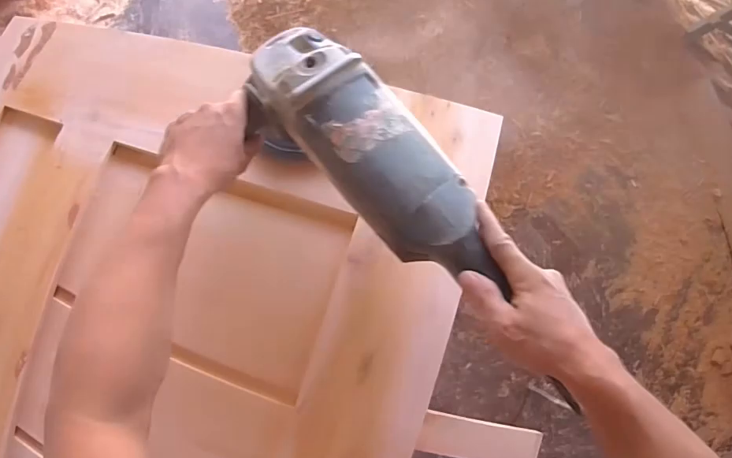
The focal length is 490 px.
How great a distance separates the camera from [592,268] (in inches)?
57.20

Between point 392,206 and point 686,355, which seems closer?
point 392,206

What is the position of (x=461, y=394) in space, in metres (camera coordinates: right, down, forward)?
(0.281, 0.493, 1.358)

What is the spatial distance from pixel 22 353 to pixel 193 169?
1.301 ft

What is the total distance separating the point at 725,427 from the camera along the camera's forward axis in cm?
132.8

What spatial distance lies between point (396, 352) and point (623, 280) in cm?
124.1

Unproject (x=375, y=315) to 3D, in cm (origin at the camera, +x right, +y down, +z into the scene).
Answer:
(1.1, 9.5, 52.9)

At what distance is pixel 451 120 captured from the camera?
1.940 feet

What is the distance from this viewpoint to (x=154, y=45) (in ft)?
2.12

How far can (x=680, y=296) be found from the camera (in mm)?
1408

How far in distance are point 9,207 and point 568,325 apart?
0.72m

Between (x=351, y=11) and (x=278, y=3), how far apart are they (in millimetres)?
364

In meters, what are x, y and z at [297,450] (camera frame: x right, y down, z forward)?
(-0.074, 0.242, 0.487)

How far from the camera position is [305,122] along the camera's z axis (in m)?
0.44

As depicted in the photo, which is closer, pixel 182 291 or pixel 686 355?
pixel 182 291

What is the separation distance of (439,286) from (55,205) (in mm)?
522

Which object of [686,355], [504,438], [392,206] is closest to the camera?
[392,206]

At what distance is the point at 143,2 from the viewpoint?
1828mm

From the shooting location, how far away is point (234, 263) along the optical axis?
0.55m

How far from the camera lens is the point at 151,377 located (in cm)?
30.1

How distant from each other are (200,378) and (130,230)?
0.24 meters

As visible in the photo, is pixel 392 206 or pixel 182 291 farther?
pixel 182 291

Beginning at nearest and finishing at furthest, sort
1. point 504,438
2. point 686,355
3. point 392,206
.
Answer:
point 392,206 → point 504,438 → point 686,355
